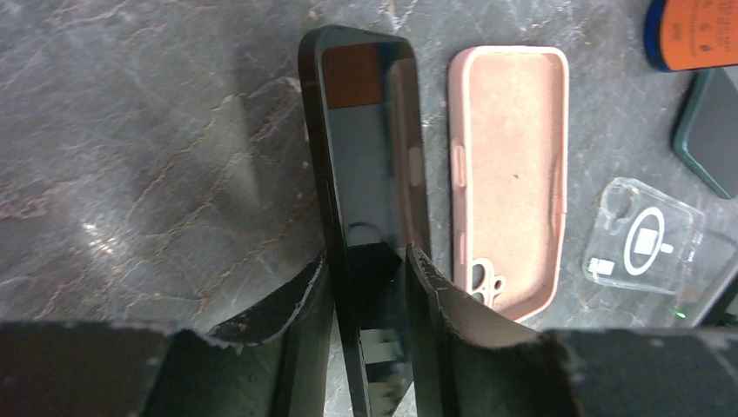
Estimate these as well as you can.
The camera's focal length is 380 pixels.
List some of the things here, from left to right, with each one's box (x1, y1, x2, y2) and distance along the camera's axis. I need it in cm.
1. pink phone case: [449, 46, 568, 321]; 19.5 cm
2. clear phone case: [583, 178, 704, 295]; 29.6 cm
3. orange and blue container: [644, 0, 738, 72]; 22.7 cm
4. dark green smartphone: [673, 68, 738, 199]; 29.6 cm

